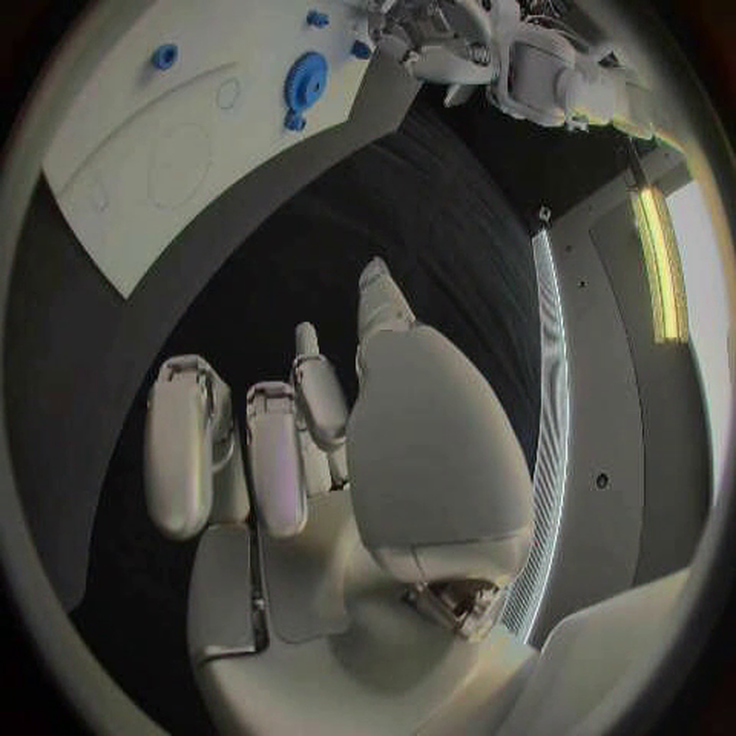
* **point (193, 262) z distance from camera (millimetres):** 185
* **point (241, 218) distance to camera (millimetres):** 224
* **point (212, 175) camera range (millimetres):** 133
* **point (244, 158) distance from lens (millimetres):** 156
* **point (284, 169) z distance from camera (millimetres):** 235
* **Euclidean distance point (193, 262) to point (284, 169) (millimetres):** 165
